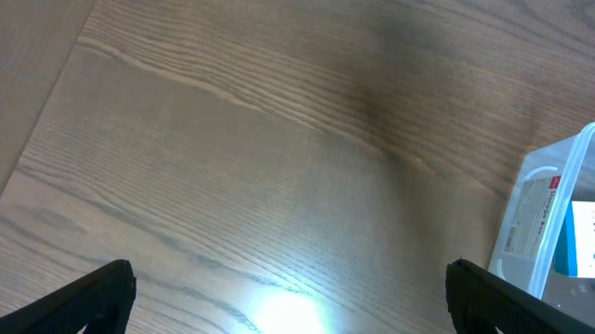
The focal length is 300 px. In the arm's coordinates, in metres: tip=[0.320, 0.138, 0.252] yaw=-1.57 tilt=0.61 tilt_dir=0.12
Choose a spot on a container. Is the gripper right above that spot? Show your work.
Container: pixel (558, 218)
Spot straight below the gripper: (316, 230)
Offset right in the image ≈ 0.213 m
Offset up in the image ≈ 0.016 m
Image right, in the arm's axes = (cos(yaw), sin(yaw)) = (cos(-1.57), sin(-1.57)) = (0.001, -1.000)
Image up, in the arm's axes = (-sin(yaw), cos(yaw)) = (1.000, 0.001)
Move = offset right × image right + offset up × image up = 0.213 × (0.001, -1.000) + 0.016 × (1.000, 0.001) = (0.016, -0.213) m
Goal = tip + move = (0.320, 0.138) + (0.016, -0.213) = (0.336, -0.075) m
Length of the move = √(0.016² + (-0.213)²) = 0.214 m
Lined up (within 0.02 m)? 0.214 ≥ 0.02, so no
